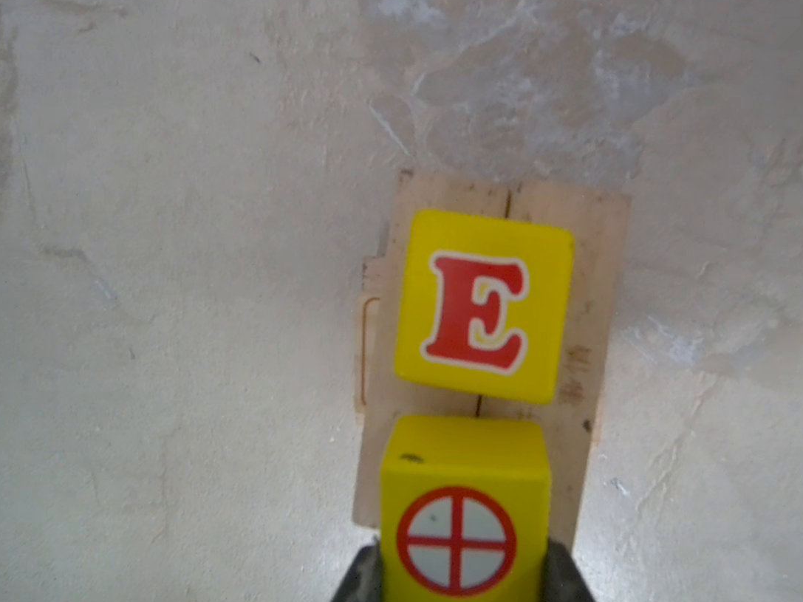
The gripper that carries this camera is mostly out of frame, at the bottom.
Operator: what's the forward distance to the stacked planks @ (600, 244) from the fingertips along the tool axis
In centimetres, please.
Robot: 3.5 centimetres more.
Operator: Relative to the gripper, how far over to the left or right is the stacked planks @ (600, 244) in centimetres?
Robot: Looks like 3.0 centimetres right.
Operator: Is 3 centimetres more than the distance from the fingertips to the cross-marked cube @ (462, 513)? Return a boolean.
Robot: True
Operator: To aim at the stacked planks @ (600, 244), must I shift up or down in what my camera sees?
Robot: The gripper should go up.
